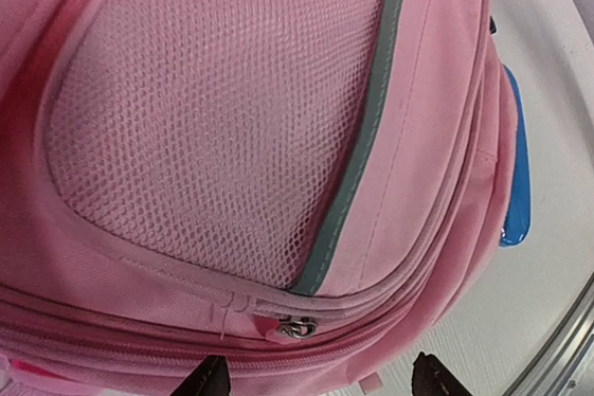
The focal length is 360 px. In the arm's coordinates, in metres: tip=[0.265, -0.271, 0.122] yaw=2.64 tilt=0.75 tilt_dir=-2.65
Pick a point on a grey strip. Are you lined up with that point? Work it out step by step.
Grey strip: pixel (309, 282)
Going straight down, the gripper lands at: (289, 346)
Gap right in the picture ≈ 0.001 m
Gap up in the picture ≈ 0.025 m
Picture right, in the arm's axes = (cos(yaw), sin(yaw)) = (cos(2.64), sin(2.64)) = (-0.877, 0.481)
Picture up, in the arm's axes = (-sin(yaw), cos(yaw)) = (-0.481, -0.877)
Move = gap right · picture right + gap up · picture up = 0.001 · (-0.877, 0.481) + 0.025 · (-0.481, -0.877) = (-0.013, -0.021) m
Goal = tip + move = (0.265, -0.271) + (-0.013, -0.021) = (0.252, -0.292) m
Length of the move = √((-0.013)² + (-0.021)²) = 0.025 m
Lined up (within 0.02 m)? 0.025 ≥ 0.02, so no
